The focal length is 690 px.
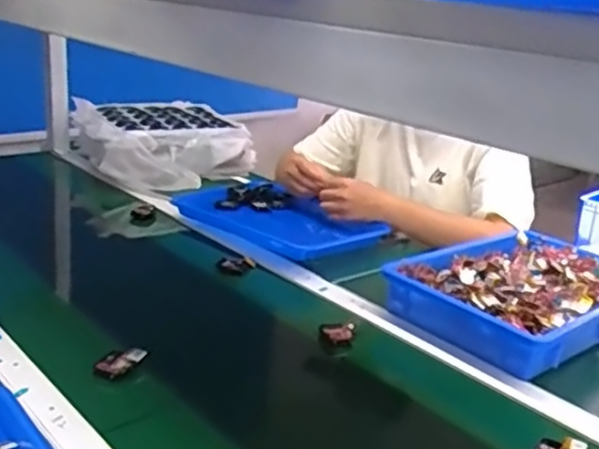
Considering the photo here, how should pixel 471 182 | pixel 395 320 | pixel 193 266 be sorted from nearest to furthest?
pixel 395 320 < pixel 471 182 < pixel 193 266

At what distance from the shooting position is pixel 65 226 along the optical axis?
4.964 ft

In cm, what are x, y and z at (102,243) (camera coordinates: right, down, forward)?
(-42.3, 4.0, 147.0)

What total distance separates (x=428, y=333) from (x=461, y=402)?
0.345ft

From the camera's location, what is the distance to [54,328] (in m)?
1.526

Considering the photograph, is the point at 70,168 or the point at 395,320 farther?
the point at 70,168

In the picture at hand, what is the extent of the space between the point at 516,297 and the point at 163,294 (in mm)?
954

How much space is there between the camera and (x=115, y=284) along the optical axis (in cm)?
154.8

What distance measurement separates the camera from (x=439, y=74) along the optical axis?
0.293 metres

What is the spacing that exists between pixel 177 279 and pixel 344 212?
0.596m

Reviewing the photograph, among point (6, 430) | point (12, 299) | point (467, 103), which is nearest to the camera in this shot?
point (467, 103)

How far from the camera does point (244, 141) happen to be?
56.52 inches

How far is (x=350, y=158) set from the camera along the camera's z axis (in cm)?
139.2

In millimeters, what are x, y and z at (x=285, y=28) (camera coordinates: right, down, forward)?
(-8, -108, 379)

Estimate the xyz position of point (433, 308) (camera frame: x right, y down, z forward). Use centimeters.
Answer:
(16.7, 10.4, 86.4)

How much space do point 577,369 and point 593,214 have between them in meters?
1.966

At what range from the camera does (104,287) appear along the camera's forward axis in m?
1.543

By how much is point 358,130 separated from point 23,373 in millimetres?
839

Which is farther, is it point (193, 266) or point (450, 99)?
point (193, 266)

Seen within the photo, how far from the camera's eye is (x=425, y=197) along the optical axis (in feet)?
4.266

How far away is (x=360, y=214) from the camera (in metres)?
1.162

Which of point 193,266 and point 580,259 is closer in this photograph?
point 580,259

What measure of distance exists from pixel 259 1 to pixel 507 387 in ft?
1.849
